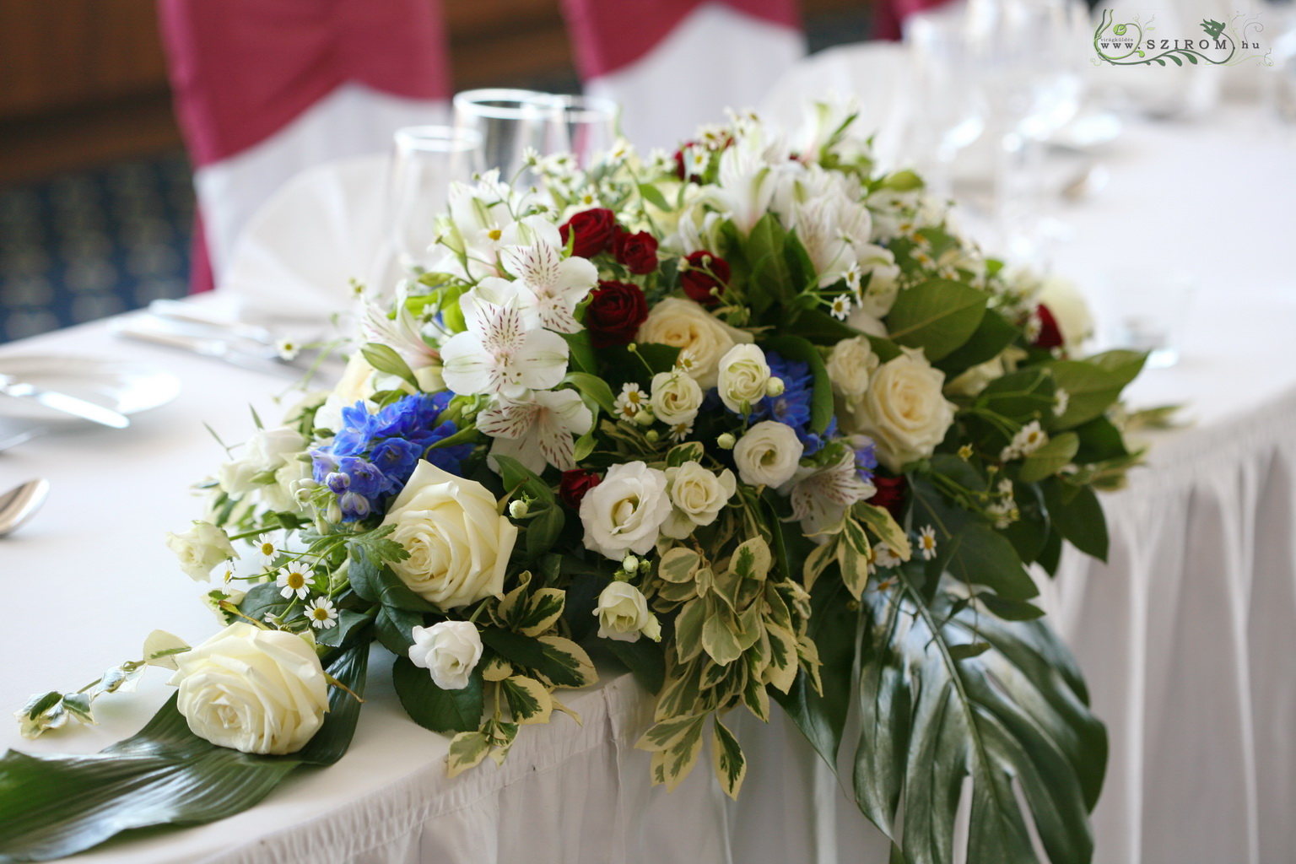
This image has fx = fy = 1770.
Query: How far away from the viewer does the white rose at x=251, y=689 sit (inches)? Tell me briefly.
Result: That's 27.5 inches.
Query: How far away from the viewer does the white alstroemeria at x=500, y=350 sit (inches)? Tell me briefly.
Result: That's 29.9 inches.
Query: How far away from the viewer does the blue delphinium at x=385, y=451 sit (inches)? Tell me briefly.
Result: That's 30.2 inches.
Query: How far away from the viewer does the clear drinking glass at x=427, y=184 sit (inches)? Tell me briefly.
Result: That's 40.1 inches.
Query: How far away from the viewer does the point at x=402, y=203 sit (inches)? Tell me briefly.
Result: That's 40.5 inches.
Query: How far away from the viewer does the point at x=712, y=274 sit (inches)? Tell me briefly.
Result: That's 33.1 inches.
